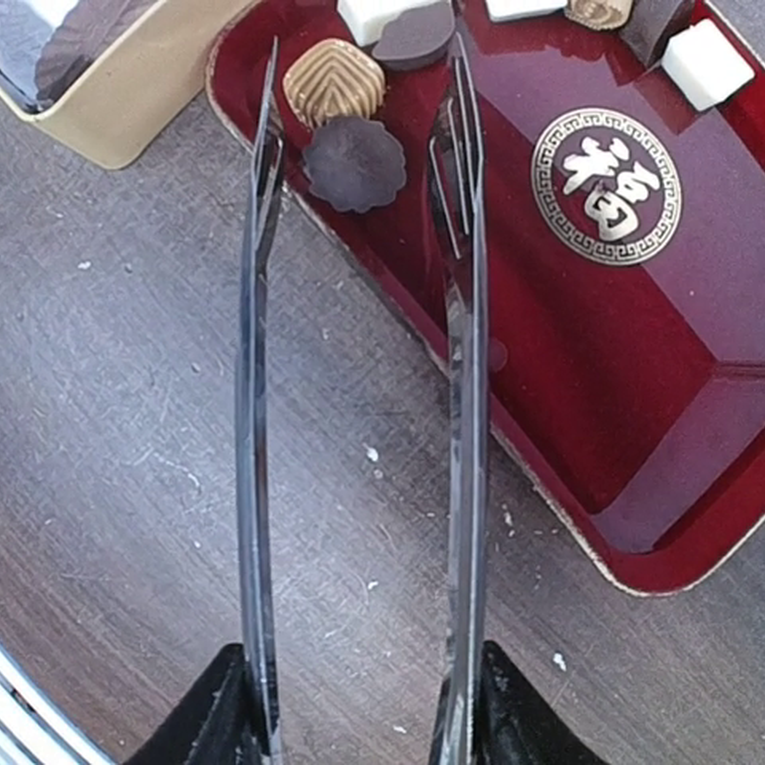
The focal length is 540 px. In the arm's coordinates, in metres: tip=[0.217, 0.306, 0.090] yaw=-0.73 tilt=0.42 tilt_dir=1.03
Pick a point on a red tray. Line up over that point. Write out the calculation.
Red tray: at (671, 386)
Spot straight below the gripper: (380, 545)
Error right in the picture ~ 0.098 m
Error up in the picture ~ 0.050 m
Picture right, in the arm's axes = (cos(yaw), sin(yaw)) = (cos(-0.73), sin(-0.73)) = (0.745, -0.667)
Picture up, in the arm's axes = (-sin(yaw), cos(yaw)) = (0.667, 0.745)
Move = error right * picture right + error up * picture up = 0.098 * (0.745, -0.667) + 0.050 * (0.667, 0.745) = (0.106, -0.028) m
Goal = tip + move = (0.217, 0.306) + (0.106, -0.028) = (0.323, 0.278) m
Length of the move = sqrt(0.106**2 + (-0.028)**2) = 0.110 m
Lined up to begin with (within 0.02 m)? 0.110 >= 0.02, so no
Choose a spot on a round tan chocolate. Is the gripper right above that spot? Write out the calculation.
Round tan chocolate: at (335, 80)
Spot straight below the gripper: (380, 545)
Error right in the picture ~ -0.010 m
Error up in the picture ~ 0.144 m
Picture right, in the arm's axes = (cos(yaw), sin(yaw)) = (cos(-0.73), sin(-0.73)) = (0.745, -0.667)
Picture up, in the arm's axes = (-sin(yaw), cos(yaw)) = (0.667, 0.745)
Move = error right * picture right + error up * picture up = -0.010 * (0.745, -0.667) + 0.144 * (0.667, 0.745) = (0.089, 0.114) m
Goal = tip + move = (0.217, 0.306) + (0.089, 0.114) = (0.306, 0.420) m
Length of the move = sqrt(0.089**2 + 0.114**2) = 0.145 m
Lined up (within 0.02 m)? 0.145 >= 0.02, so no
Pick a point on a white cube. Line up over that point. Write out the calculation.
White cube: at (703, 62)
Spot straight below the gripper: (380, 545)
Error right in the picture ~ 0.115 m
Error up in the picture ~ 0.159 m
Picture right, in the arm's axes = (cos(yaw), sin(yaw)) = (cos(-0.73), sin(-0.73)) = (0.745, -0.667)
Picture up, in the arm's axes = (-sin(yaw), cos(yaw)) = (0.667, 0.745)
Move = error right * picture right + error up * picture up = 0.115 * (0.745, -0.667) + 0.159 * (0.667, 0.745) = (0.192, 0.042) m
Goal = tip + move = (0.217, 0.306) + (0.192, 0.042) = (0.409, 0.348) m
Length of the move = sqrt(0.192**2 + 0.042**2) = 0.197 m
Lined up to begin with (within 0.02 m)? 0.197 >= 0.02, so no
